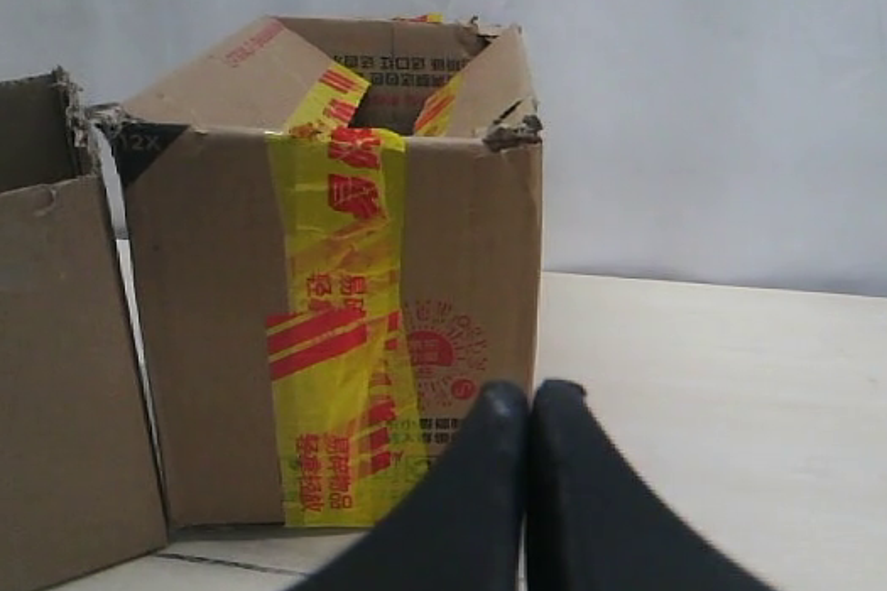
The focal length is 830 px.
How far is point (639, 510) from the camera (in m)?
0.082
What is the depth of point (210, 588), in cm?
36.2
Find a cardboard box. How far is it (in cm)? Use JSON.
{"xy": [36, 384], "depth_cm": 33.1}
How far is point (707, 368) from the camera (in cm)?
53.7
